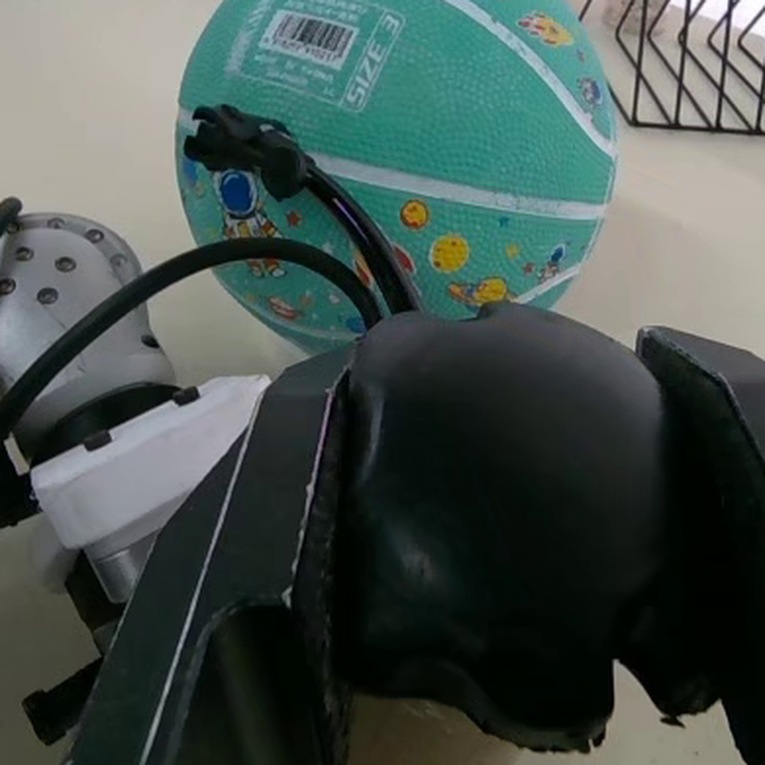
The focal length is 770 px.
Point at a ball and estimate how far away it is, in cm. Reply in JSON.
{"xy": [416, 57], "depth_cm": 22.9}
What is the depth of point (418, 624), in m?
0.06
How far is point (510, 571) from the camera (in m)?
0.06
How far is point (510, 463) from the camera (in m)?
0.07
